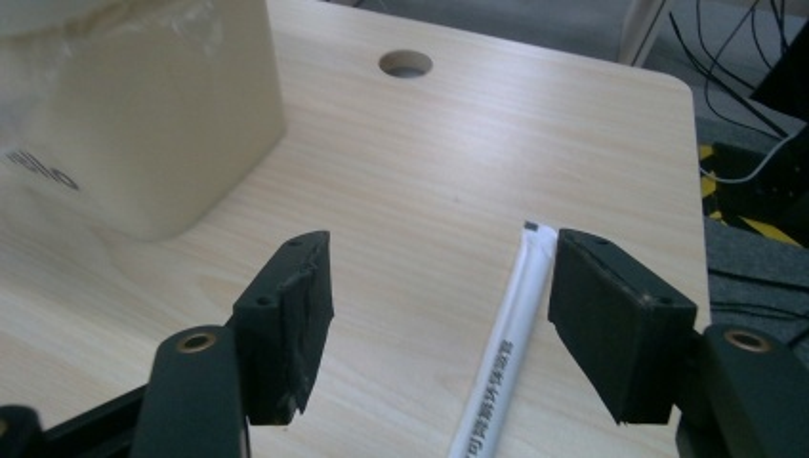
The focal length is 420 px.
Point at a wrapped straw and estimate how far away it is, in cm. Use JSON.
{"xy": [506, 348], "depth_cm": 20.5}
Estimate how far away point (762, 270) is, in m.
1.082
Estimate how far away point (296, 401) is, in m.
0.074
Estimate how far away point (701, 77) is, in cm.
156.1
